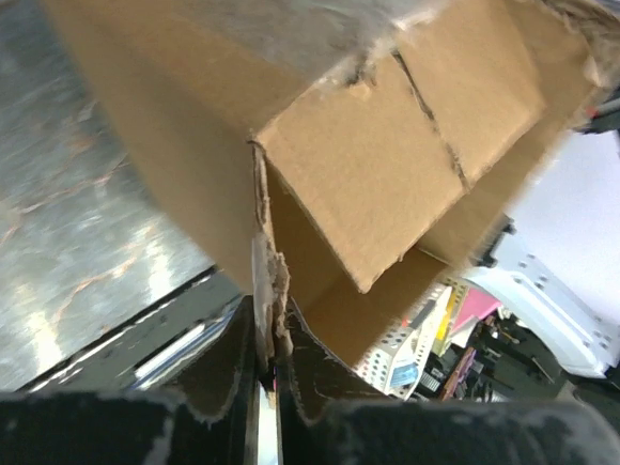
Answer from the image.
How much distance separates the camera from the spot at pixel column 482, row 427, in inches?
roughly 1.3 in
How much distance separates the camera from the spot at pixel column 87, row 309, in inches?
roughly 10.9 in
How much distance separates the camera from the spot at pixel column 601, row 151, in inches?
roughly 26.8 in
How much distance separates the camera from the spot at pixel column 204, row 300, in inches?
roughly 15.0 in
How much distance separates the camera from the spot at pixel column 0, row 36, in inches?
roughly 7.1 in
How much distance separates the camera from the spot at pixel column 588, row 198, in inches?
roughly 28.7 in
